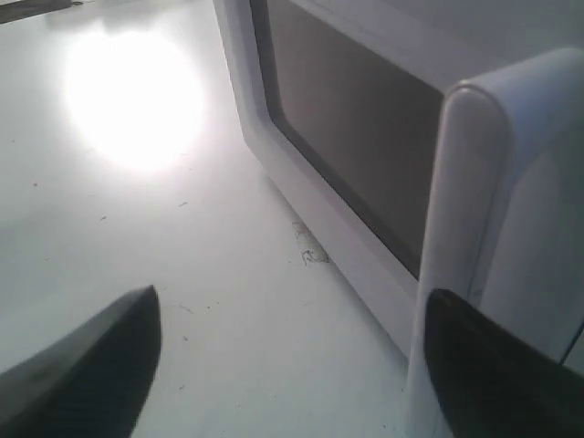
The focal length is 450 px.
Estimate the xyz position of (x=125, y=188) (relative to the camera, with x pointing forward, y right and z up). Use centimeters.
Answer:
(44.2, -16.2, 1.2)

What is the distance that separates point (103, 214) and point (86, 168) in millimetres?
83

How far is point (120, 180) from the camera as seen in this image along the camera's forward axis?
45.2cm

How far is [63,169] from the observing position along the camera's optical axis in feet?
1.55

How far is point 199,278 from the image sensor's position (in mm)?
364

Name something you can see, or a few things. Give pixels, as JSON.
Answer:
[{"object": "handle", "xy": [470, 210]}]

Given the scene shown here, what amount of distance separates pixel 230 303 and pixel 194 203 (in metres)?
0.12

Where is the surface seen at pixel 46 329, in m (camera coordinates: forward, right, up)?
(0.337, -0.181, -0.096)

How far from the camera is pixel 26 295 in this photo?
361mm

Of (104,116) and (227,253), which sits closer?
(227,253)

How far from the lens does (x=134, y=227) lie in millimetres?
403

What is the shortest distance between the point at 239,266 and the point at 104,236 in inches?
4.98

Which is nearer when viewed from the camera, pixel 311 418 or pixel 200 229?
pixel 311 418

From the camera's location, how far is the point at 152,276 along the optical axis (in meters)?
0.37

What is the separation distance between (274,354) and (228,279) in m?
0.08

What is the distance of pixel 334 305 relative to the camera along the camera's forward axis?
33.7 cm

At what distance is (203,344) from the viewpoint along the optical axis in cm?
32.3

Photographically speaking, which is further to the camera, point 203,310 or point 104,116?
point 104,116
